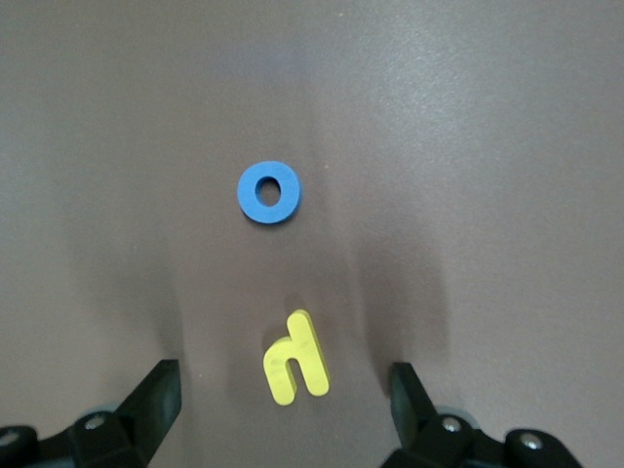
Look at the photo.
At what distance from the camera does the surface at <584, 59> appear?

about 142 millimetres

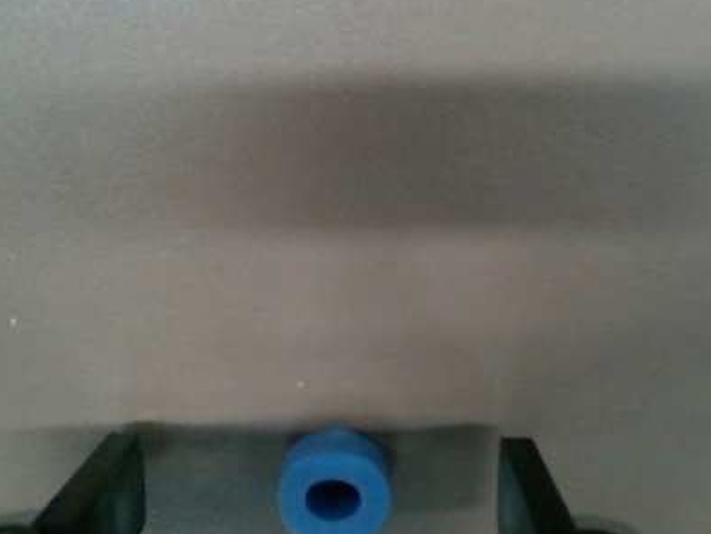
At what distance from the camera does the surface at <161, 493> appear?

about 163 millimetres

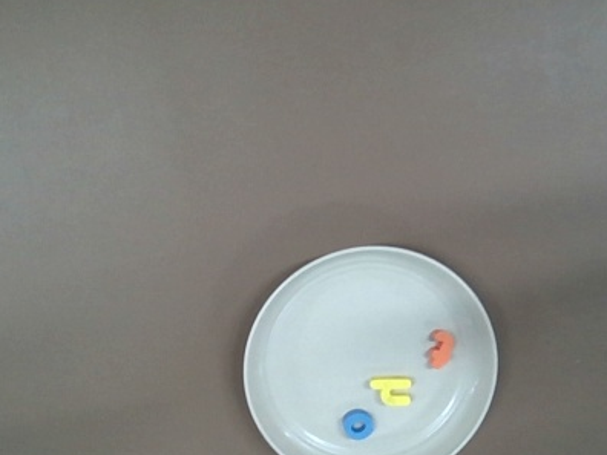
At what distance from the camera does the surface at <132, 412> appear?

about 480 millimetres

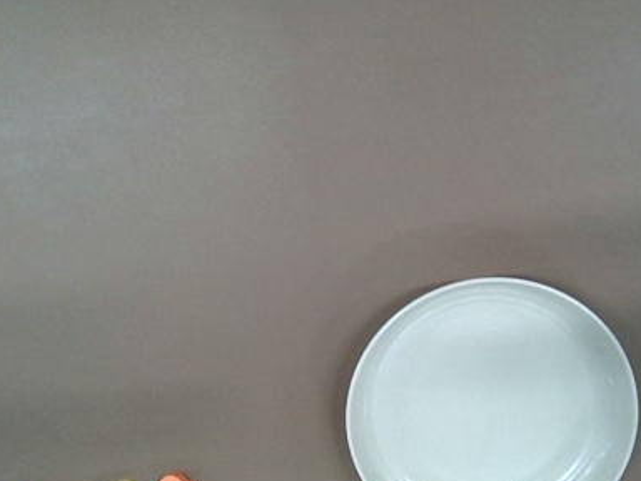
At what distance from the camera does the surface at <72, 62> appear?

about 451 millimetres

